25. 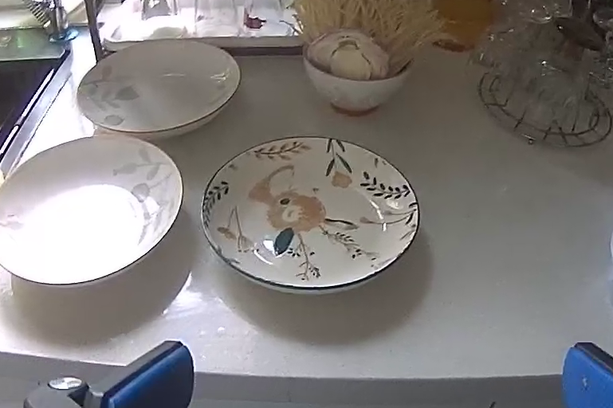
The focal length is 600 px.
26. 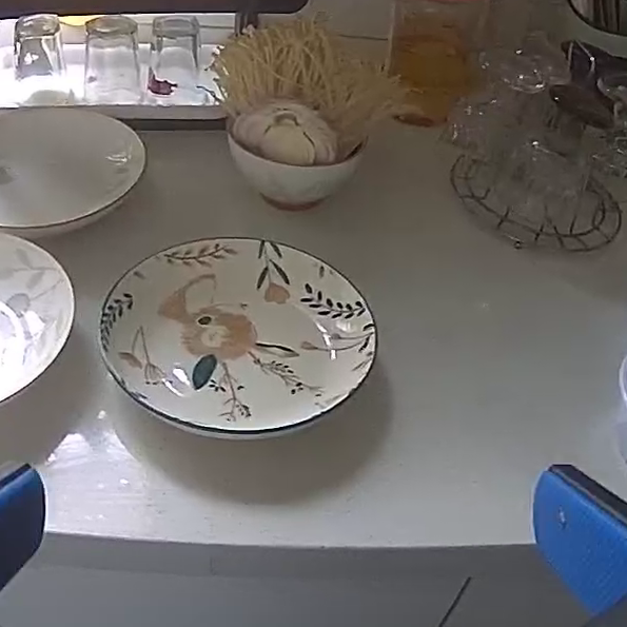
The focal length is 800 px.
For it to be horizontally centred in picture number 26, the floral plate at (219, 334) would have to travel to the right.
